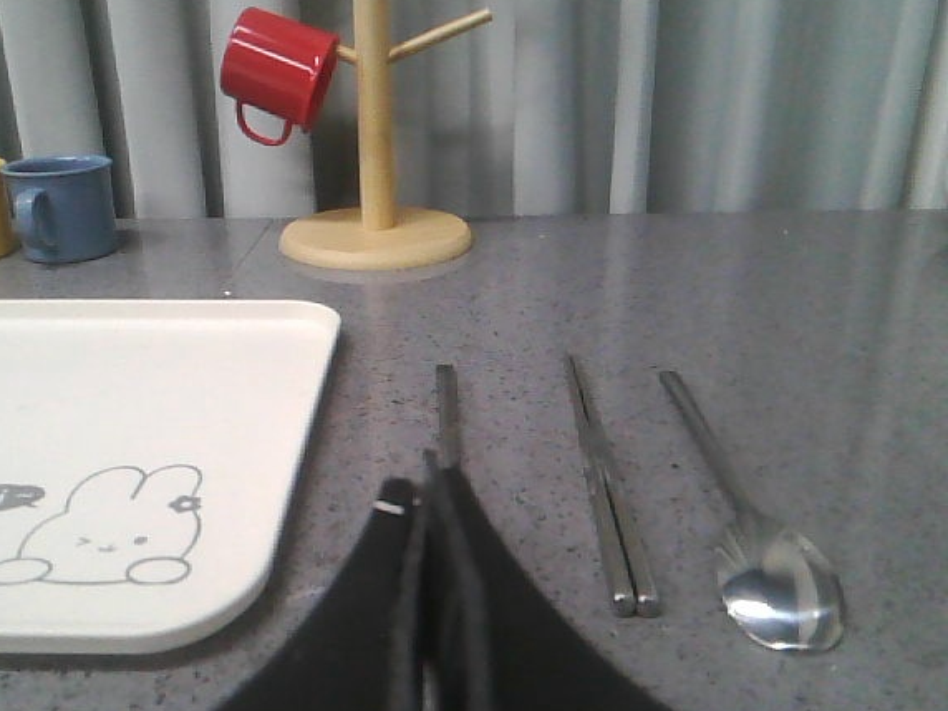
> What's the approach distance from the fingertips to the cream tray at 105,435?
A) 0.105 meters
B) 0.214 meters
B
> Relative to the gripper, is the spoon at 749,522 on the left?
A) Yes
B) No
B
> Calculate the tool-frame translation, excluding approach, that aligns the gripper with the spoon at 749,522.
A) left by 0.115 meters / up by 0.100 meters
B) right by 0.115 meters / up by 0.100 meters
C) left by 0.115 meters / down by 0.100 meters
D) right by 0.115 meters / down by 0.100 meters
D
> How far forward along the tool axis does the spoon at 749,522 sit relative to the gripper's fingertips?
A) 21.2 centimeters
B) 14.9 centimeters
B
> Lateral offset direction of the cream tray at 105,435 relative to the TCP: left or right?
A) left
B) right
A
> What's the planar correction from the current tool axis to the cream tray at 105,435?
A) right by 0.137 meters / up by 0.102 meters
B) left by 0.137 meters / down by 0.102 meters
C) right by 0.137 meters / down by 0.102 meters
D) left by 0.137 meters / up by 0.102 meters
B
